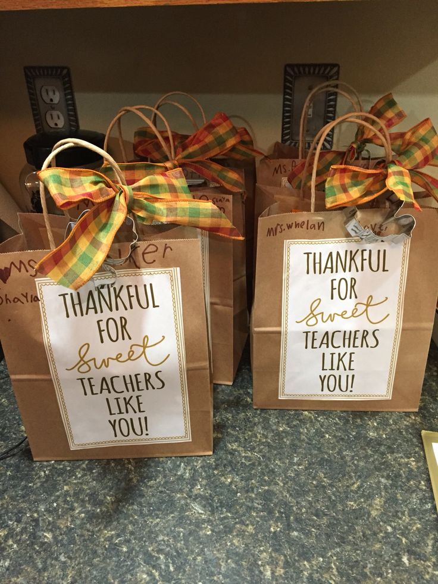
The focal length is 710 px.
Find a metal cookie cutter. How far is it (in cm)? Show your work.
Location: (390, 218)
Edge pixels: (345, 225), (415, 221)
Size in the image = √((415 - 345)² + (225 - 221)²) = 70 px
True size ≈ 7.7 cm
Distance = focal length · true size / size in the image = 710 · 7.7 / 70 = 78.1 cm
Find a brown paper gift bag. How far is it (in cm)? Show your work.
Location: (215, 261)
Edge pixels: (153, 108), (232, 382)
Size in the image = √((232 - 153)² + (382 - 108)²) = 285 px
True size ≈ 36.0 cm
Distance = focal length · true size / size in the image = 710 · 36.0 / 285 = 89.7 cm
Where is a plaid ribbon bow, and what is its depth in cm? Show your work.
Location: (113, 216)
Edge pixels: (36, 266), (209, 202)
Size in the image = √((209 - 36)² + (266 - 202)²) = 184 px
True size ≈ 18.4 cm
Distance = focal length · true size / size in the image = 710 · 18.4 / 184 = 71.0 cm
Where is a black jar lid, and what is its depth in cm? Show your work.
Location: (67, 155)
Edge pixels: (24, 150), (103, 147)
Size in the image = √((103 - 24)² + (150 - 147)²) = 79 px
True size ≈ 10.3 cm
Distance = focal length · true size / size in the image = 710 · 10.3 / 79 = 92.6 cm
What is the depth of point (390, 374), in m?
0.863
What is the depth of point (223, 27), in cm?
97.0
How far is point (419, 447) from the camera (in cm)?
83.5
